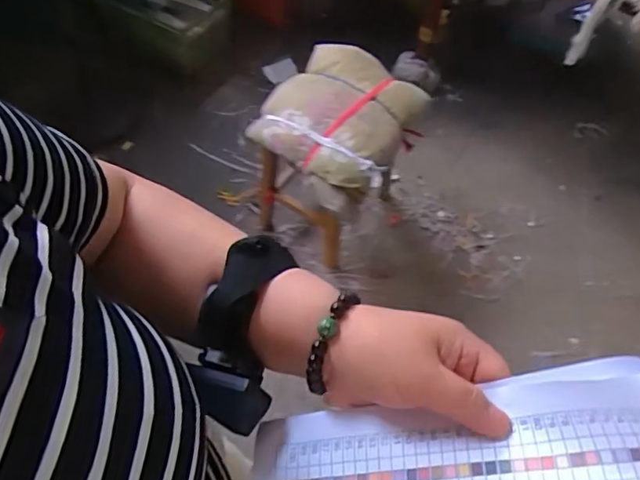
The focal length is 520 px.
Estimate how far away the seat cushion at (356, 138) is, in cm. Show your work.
Edge pixels: (272, 90), (393, 165)
Physical size ≈ 35.2 cm
Size in the image = sqrt((393 - 272)^2 + (165 - 90)^2) = 142 px
Distance = focal length * physical size / size in the image = 520 * 35.2 / 142 = 128.9 cm
